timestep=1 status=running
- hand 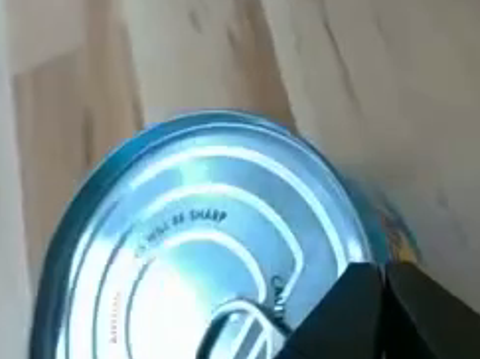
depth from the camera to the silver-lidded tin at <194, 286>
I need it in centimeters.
The range from the camera to the silver-lidded tin at <194, 286> is 12.8 cm.
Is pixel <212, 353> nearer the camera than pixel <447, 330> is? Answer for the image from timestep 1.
No
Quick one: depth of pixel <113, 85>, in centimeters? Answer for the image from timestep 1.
Relative to the camera, pixel <113, 85> sits at a depth of 20.5 cm.
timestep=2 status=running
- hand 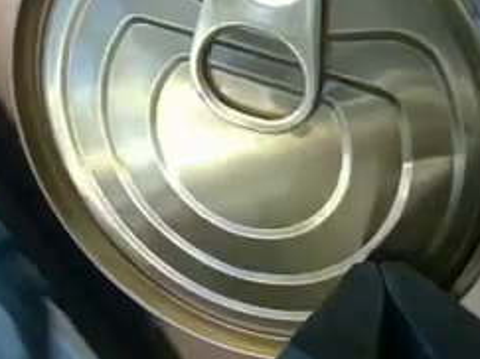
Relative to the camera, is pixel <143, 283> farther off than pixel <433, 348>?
Yes
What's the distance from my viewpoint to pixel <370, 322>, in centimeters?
Relative to the camera, pixel <370, 322> sits at a depth of 7.9 cm.
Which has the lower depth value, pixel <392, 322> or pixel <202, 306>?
Of pixel <392, 322> and pixel <202, 306>, the lower depth value goes to pixel <392, 322>.
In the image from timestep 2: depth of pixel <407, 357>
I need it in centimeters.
In camera coordinates, pixel <407, 357> has a depth of 7.9 cm.
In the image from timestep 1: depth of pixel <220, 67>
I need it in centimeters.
The z-distance from the camera to pixel <220, 67> is 19.2 cm.
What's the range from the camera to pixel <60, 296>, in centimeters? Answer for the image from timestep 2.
Pixel <60, 296> is at a depth of 17.3 cm.
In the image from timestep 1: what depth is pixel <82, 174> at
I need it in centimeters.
Pixel <82, 174> has a depth from the camera of 19.9 cm.
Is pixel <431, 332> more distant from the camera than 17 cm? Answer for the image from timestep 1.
No
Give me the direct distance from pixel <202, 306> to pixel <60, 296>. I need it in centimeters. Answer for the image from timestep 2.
From pixel <202, 306> to pixel <60, 296> it is 5.7 cm.
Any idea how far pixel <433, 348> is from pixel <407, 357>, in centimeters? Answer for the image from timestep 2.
distance from pixel <433, 348> to pixel <407, 357> is roughly 0.9 cm
